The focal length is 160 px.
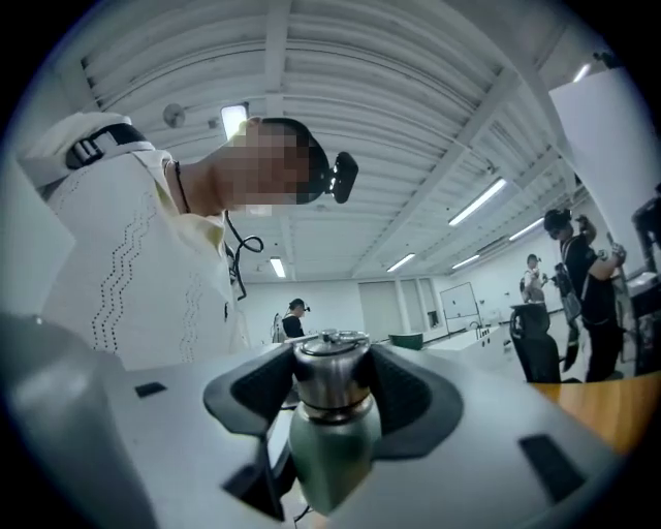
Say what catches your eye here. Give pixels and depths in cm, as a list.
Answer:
- steel lid (331, 377): 7.2 cm

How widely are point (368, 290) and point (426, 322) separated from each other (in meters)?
2.241

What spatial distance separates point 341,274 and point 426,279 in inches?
119.89

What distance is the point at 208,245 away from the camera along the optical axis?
25.4 cm

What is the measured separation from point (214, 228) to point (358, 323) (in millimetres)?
4555

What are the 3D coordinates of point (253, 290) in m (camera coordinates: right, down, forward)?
(-2.261, 0.780, 4.218)

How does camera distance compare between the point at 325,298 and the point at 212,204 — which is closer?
the point at 212,204

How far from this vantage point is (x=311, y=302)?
173.83 inches

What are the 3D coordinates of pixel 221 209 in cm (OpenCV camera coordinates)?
(-23.3, -11.6, 28.0)

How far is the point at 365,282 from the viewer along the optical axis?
4.795m

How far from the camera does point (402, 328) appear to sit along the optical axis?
4.421m

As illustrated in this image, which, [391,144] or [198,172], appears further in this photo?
[391,144]

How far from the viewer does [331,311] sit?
4390mm

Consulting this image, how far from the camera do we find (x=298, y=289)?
14.670 feet

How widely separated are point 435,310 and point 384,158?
510.6 cm

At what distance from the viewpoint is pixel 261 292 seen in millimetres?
4250

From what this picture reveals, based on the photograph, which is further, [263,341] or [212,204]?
[263,341]

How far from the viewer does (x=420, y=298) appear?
468.2cm
